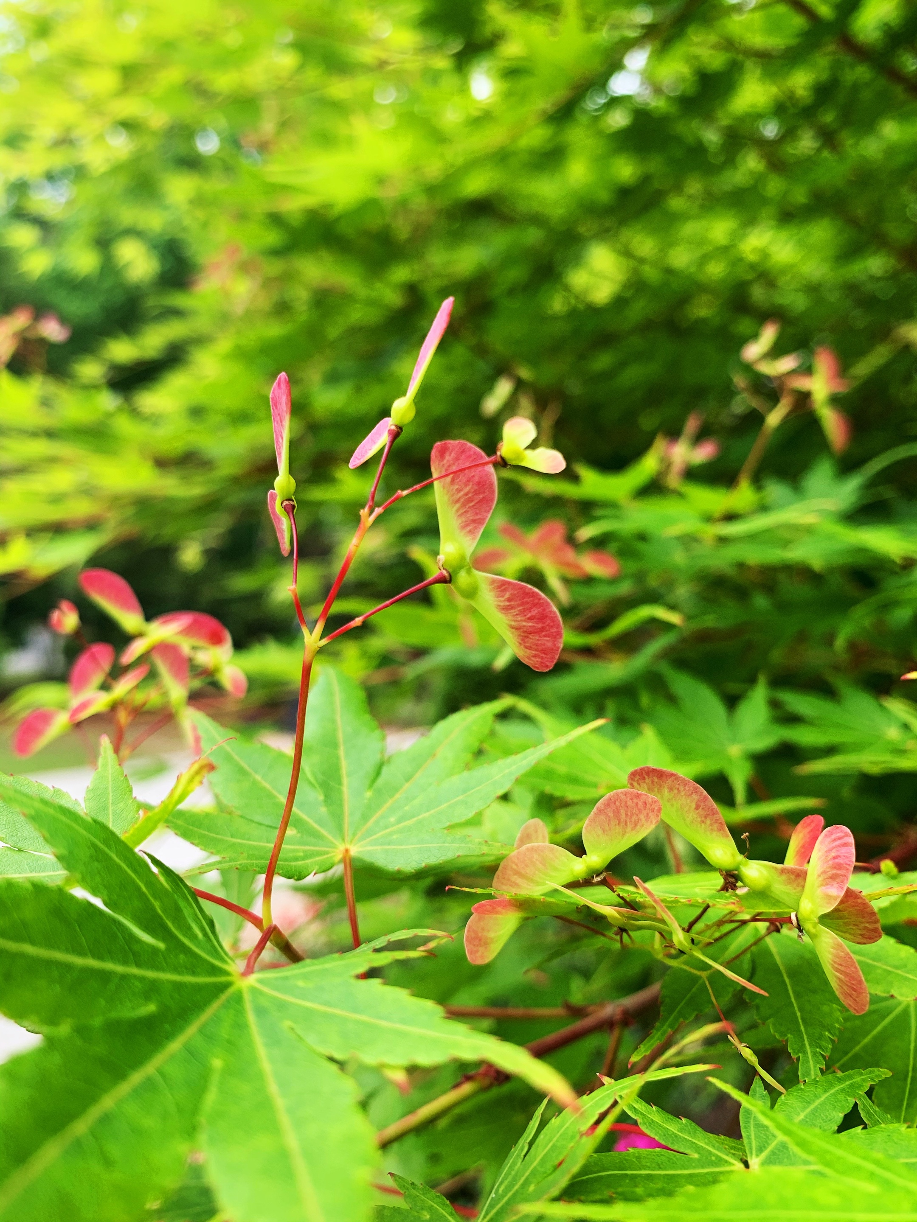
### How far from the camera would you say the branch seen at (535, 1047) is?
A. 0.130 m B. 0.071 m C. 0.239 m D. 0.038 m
A

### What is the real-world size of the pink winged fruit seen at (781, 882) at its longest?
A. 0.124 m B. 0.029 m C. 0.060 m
B

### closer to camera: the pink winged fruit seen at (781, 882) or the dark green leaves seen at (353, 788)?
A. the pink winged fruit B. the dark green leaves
A

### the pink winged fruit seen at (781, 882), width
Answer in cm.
1.1 cm

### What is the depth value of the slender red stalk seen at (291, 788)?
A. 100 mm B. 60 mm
A

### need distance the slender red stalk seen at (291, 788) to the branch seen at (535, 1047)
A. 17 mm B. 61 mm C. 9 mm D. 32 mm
B

